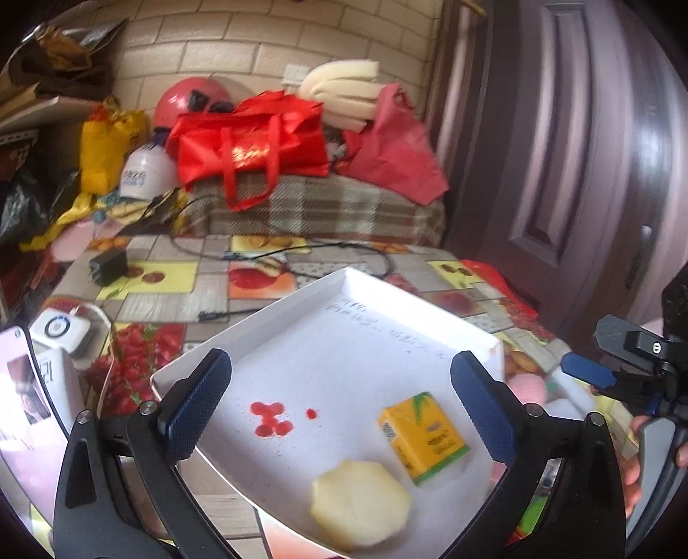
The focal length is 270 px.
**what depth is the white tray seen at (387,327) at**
Looks like 33.9 cm.

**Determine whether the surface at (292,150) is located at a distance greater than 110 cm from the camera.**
No.

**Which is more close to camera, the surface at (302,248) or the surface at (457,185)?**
Closer: the surface at (302,248)

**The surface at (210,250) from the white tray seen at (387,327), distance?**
Around 33.4 cm, point to point.

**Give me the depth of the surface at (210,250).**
About 43.8 cm from the camera.

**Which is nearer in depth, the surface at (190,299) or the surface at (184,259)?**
Looks like the surface at (190,299).

